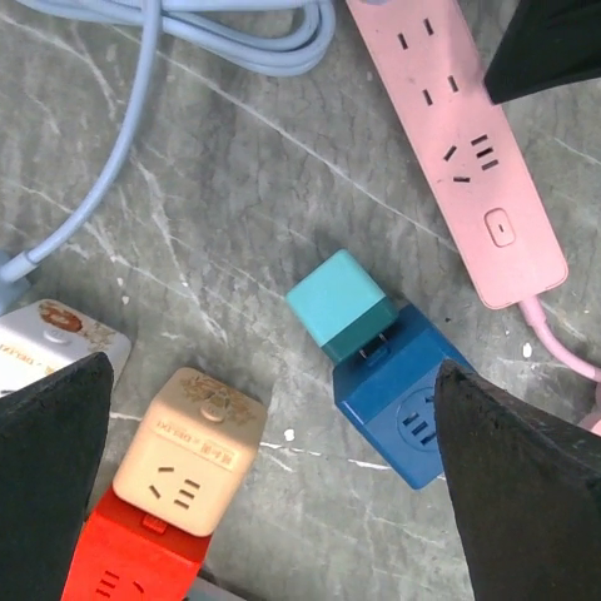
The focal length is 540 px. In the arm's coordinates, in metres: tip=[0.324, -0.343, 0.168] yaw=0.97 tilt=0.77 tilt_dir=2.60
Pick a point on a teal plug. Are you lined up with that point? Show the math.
Teal plug: at (338, 301)
Going straight down, the gripper lands at: (296, 310)
Gap right in the picture ≈ 0.021 m
Gap up in the picture ≈ 0.005 m
Picture right, in the arm's axes = (cos(yaw), sin(yaw)) = (cos(0.97), sin(0.97)) = (0.565, 0.825)
Picture up, in the arm's axes = (-sin(yaw), cos(yaw)) = (-0.825, 0.565)
Move = gap right × picture right + gap up × picture up = 0.021 × (0.565, 0.825) + 0.005 × (-0.825, 0.565) = (0.008, 0.020) m
Goal = tip + move = (0.324, -0.343) + (0.008, 0.020) = (0.332, -0.323) m
Length of the move = √(0.008² + 0.020²) = 0.022 m
Lined up (within 0.02 m)? 0.022 ≥ 0.02, so no
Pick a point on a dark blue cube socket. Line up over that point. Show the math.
Dark blue cube socket: at (398, 401)
Going straight down, the gripper lands at: (296, 310)
Gap right in the picture ≈ 0.048 m
Gap up in the picture ≈ -0.037 m
Picture right, in the arm's axes = (cos(yaw), sin(yaw)) = (cos(0.97), sin(0.97)) = (0.565, 0.825)
Picture up, in the arm's axes = (-sin(yaw), cos(yaw)) = (-0.825, 0.565)
Move = gap right × picture right + gap up × picture up = 0.048 × (0.565, 0.825) + (-0.037) × (-0.825, 0.565) = (0.058, 0.019) m
Goal = tip + move = (0.324, -0.343) + (0.058, 0.019) = (0.382, -0.324) m
Length of the move = √(0.058² + 0.019²) = 0.061 m
Lined up to begin with (within 0.02 m)? 0.061 ≥ 0.02, so no
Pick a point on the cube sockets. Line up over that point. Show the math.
Cube sockets: at (195, 448)
Going straight down, the gripper lands at: (296, 310)
Gap right in the picture ≈ -0.045 m
Gap up in the picture ≈ -0.065 m
Picture right, in the arm's axes = (cos(yaw), sin(yaw)) = (cos(0.97), sin(0.97)) = (0.565, 0.825)
Picture up, in the arm's axes = (-sin(yaw), cos(yaw)) = (-0.825, 0.565)
Move = gap right × picture right + gap up × picture up = -0.045 × (0.565, 0.825) + (-0.065) × (-0.825, 0.565) = (0.028, -0.074) m
Goal = tip + move = (0.324, -0.343) + (0.028, -0.074) = (0.352, -0.417) m
Length of the move = √(0.028² + (-0.074)²) = 0.079 m
Lined up to begin with (within 0.02 m)? 0.079 ≥ 0.02, so no
